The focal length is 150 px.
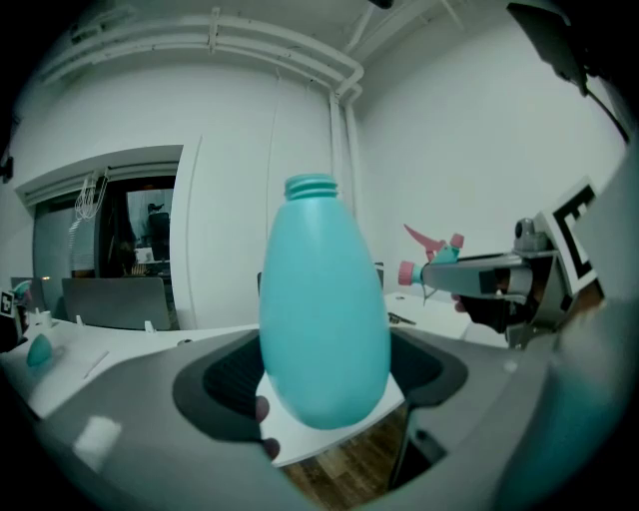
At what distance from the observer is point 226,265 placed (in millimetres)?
750

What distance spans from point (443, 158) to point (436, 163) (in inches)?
2.33

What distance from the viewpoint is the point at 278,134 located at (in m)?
0.873

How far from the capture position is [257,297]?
2.767ft

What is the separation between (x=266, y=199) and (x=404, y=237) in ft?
3.212

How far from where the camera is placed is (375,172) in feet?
3.853

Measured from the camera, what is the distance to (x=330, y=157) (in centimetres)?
111.7

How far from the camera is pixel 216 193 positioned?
704 mm

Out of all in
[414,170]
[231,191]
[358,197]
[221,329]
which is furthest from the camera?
[358,197]

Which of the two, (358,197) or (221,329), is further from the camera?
(358,197)

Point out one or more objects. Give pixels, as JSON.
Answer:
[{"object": "bottle", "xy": [324, 320]}]

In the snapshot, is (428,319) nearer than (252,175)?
Yes

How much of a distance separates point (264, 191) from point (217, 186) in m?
0.277

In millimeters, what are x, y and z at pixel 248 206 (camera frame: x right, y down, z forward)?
(-433, -286, 806)

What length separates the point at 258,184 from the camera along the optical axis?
83.0 centimetres

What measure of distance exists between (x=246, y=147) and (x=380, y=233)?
3.782 feet

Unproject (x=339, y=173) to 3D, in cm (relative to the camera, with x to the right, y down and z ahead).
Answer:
(13.5, -62.2, 105.8)

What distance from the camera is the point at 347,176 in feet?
3.945
